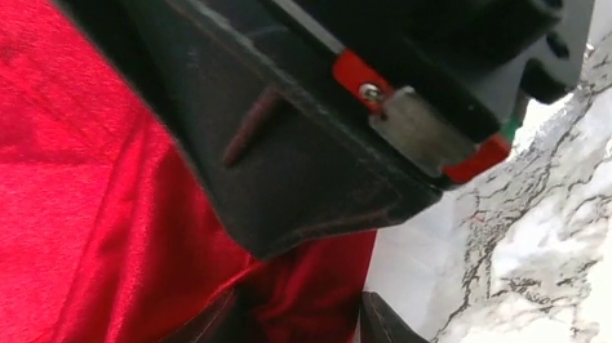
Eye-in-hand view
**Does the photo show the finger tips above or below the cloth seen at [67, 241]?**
Below.

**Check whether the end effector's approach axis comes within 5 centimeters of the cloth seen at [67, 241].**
no

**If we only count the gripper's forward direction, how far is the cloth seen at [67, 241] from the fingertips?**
1.8 centimeters.

